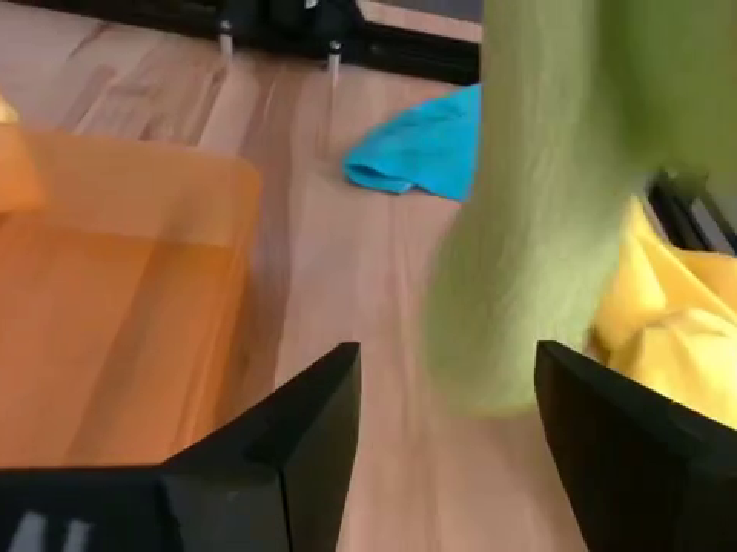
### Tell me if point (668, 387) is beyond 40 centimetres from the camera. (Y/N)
N

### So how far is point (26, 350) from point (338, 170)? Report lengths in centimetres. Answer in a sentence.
The distance from point (26, 350) to point (338, 170) is 24.0 centimetres.

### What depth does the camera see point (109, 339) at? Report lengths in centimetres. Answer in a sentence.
The range from the camera to point (109, 339) is 27.7 centimetres.

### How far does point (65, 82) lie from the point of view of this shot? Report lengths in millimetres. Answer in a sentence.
Relative to the camera, point (65, 82) sits at a depth of 423 millimetres.

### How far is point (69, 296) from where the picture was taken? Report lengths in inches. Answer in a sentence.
Point (69, 296) lies at roughly 11.4 inches from the camera.

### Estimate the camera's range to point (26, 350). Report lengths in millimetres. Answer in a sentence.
Relative to the camera, point (26, 350) sits at a depth of 266 millimetres.

